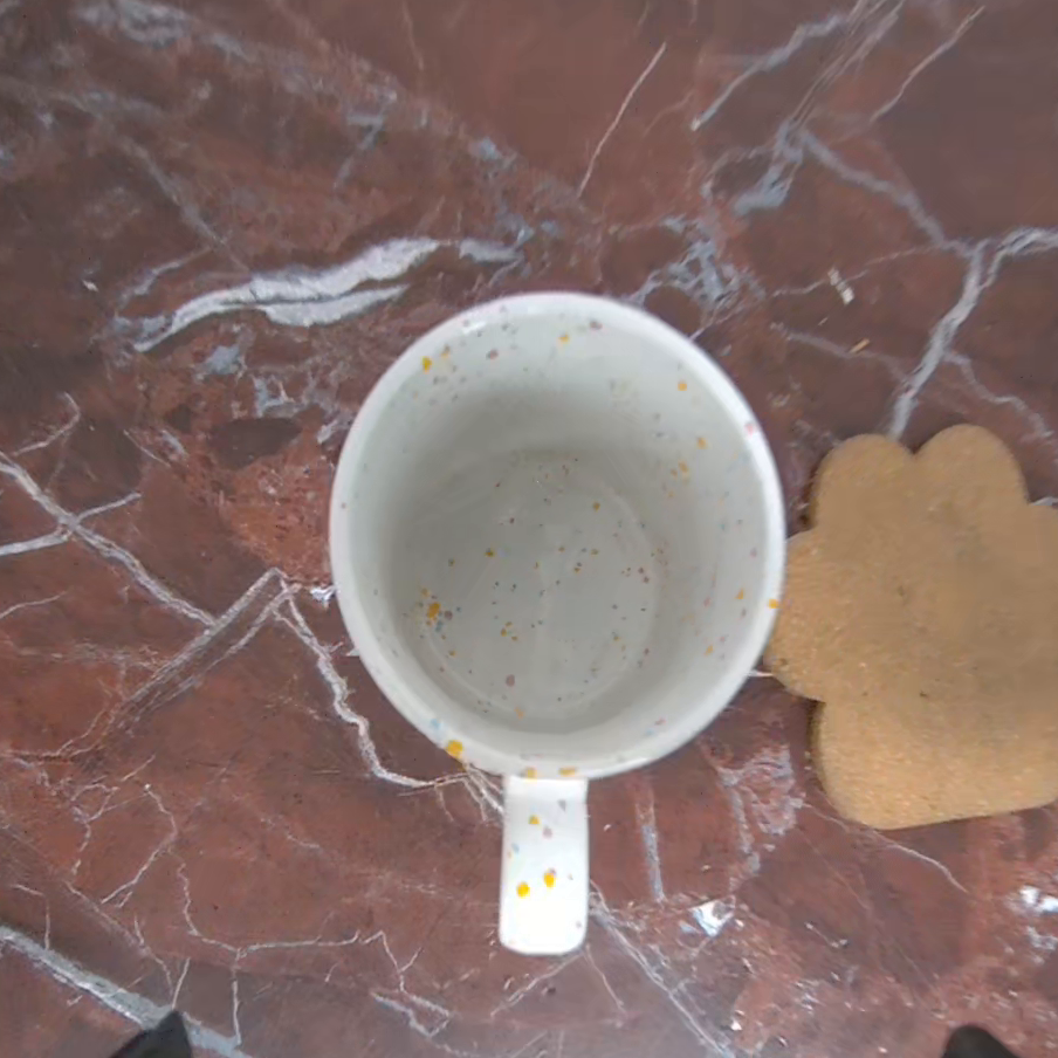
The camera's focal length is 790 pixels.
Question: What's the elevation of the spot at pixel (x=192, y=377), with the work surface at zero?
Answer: ~0.0 cm.

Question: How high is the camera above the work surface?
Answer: ~25.4 cm.

